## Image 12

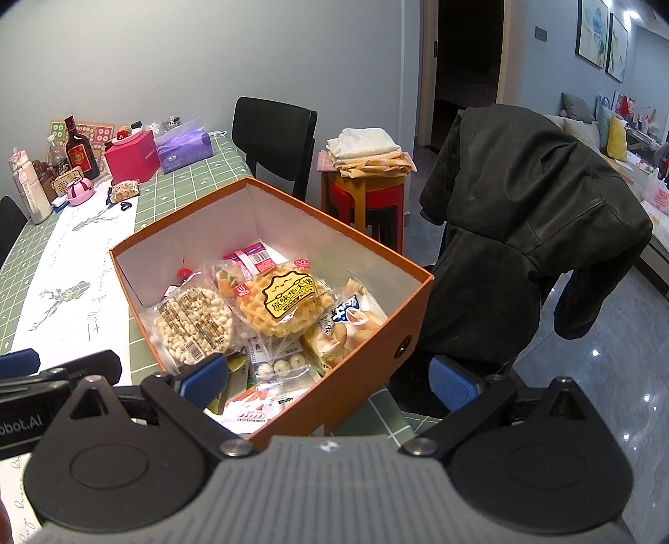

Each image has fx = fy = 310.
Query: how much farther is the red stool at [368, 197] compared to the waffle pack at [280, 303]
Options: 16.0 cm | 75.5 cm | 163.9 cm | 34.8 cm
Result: 75.5 cm
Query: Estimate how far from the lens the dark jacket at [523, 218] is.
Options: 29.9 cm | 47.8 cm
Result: 47.8 cm
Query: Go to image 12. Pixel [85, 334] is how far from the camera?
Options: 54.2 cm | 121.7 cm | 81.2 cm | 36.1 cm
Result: 36.1 cm
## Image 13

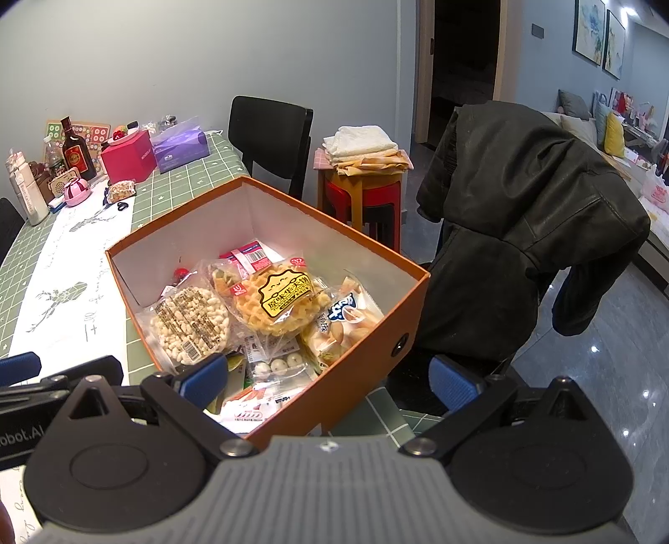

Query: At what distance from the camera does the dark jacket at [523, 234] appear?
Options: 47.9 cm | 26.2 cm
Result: 47.9 cm
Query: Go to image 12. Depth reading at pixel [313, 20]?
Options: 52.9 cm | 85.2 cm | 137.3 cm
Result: 85.2 cm
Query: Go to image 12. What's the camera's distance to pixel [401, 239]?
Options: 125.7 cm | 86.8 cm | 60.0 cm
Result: 125.7 cm
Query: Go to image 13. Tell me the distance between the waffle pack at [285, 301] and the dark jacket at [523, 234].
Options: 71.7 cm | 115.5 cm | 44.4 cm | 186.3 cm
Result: 44.4 cm
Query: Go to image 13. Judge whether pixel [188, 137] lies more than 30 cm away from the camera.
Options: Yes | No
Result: Yes
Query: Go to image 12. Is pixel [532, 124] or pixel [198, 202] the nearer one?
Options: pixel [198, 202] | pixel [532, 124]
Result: pixel [198, 202]
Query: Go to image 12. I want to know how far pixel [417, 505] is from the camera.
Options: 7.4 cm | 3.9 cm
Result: 3.9 cm
